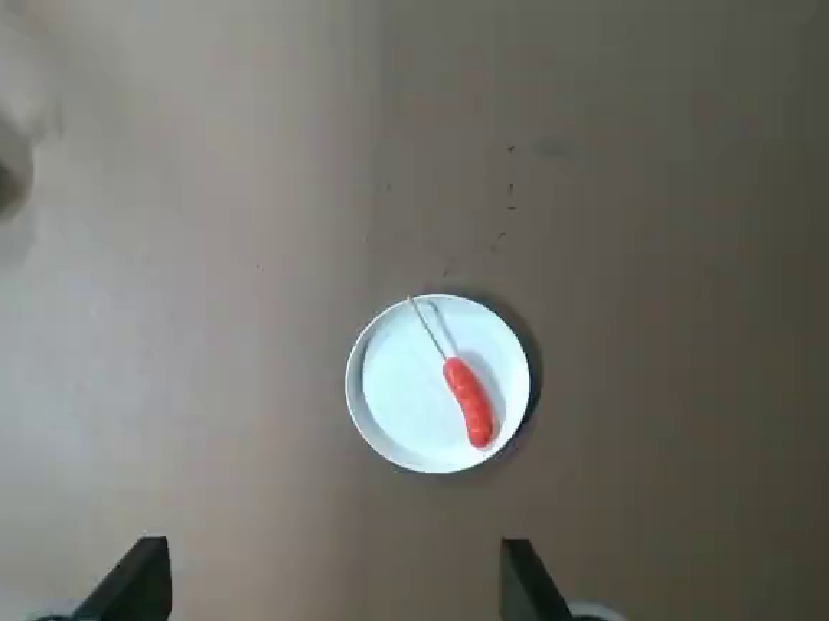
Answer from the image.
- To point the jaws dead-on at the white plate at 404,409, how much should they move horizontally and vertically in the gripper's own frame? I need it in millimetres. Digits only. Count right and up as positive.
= [43, -58]
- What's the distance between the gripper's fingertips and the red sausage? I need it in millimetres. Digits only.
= 402
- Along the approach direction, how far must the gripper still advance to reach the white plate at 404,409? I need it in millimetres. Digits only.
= 419
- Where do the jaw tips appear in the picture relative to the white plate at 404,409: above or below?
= below
